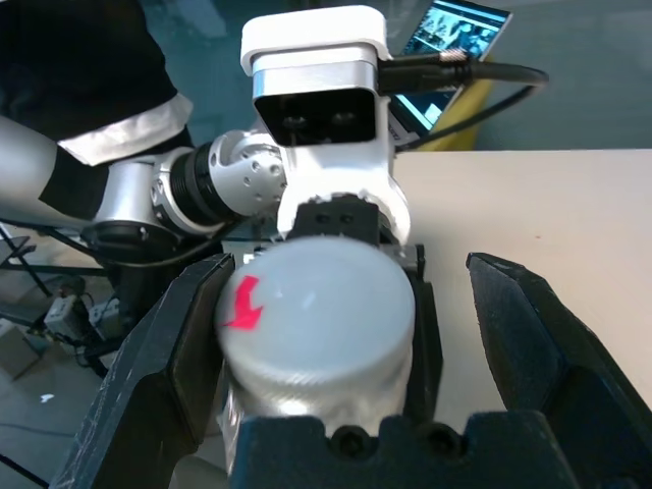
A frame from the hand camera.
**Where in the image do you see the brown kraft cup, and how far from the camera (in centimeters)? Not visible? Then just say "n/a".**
n/a

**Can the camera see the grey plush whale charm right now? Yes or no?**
no

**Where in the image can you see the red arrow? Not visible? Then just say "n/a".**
x=242, y=304

